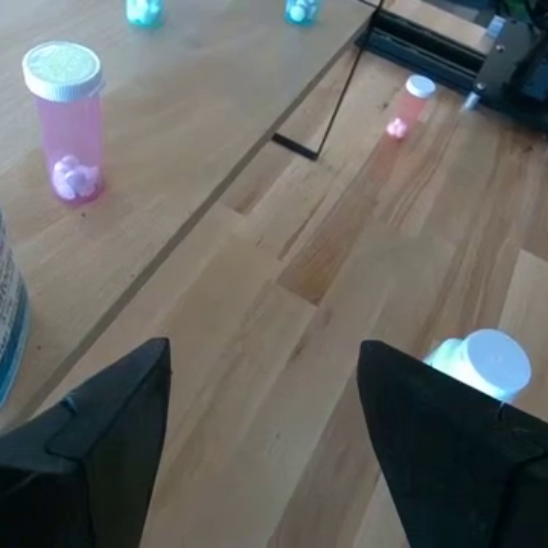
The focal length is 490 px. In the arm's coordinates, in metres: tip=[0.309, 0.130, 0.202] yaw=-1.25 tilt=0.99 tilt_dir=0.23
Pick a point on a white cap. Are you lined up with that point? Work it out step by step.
White cap: pixel (61, 63)
Spot straight below the gripper: (193, 531)
Gap right in the picture ≈ -0.070 m
Gap up in the picture ≈ 0.113 m
Picture right, in the arm's axes = (cos(yaw), sin(yaw)) = (cos(-1.25), sin(-1.25)) = (0.315, -0.949)
Picture up, in the arm's axes = (-sin(yaw), cos(yaw)) = (0.949, 0.315)
Move = gap right × picture right + gap up × picture up = -0.070 × (0.315, -0.949) + 0.113 × (0.949, 0.315) = (0.085, 0.102) m
Target = tip + move = (0.309, 0.130) + (0.085, 0.102) = (0.394, 0.232) m
Length of the move = √(0.085² + 0.102²) = 0.133 m
Lined up (within 0.02 m)? 0.133 ≥ 0.02, so no
